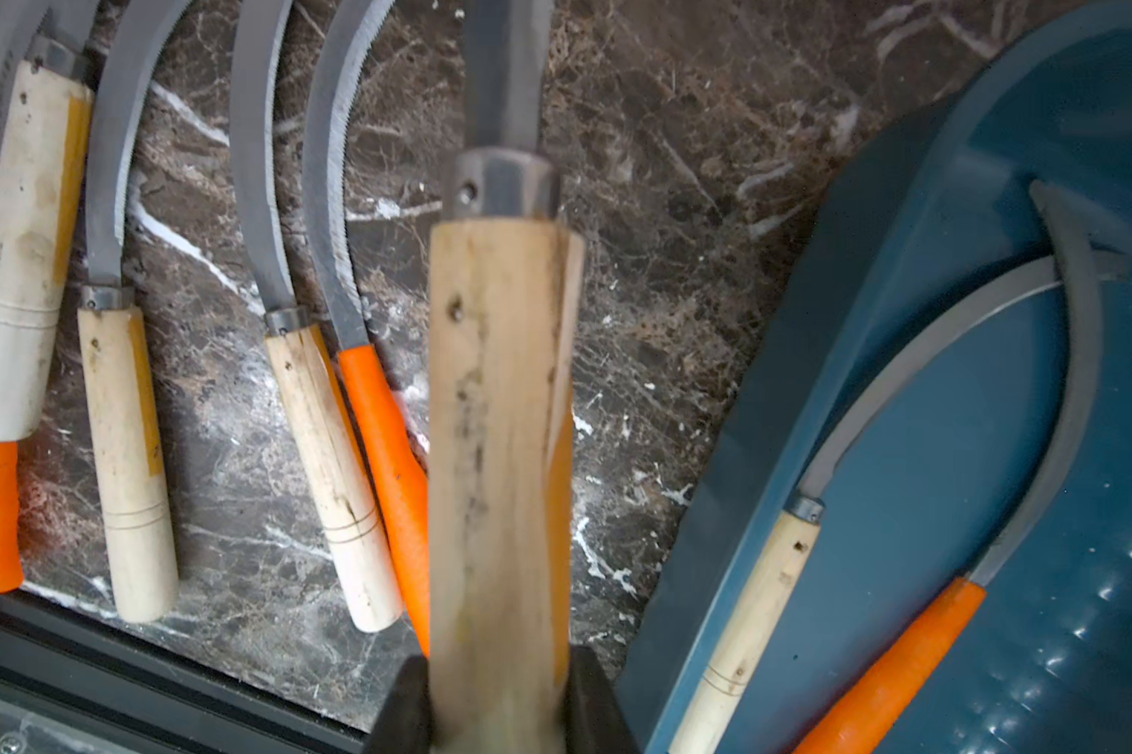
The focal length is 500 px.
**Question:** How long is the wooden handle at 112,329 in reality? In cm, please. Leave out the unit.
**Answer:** 12.6

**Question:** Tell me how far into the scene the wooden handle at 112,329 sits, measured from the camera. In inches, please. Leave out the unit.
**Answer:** 7.5

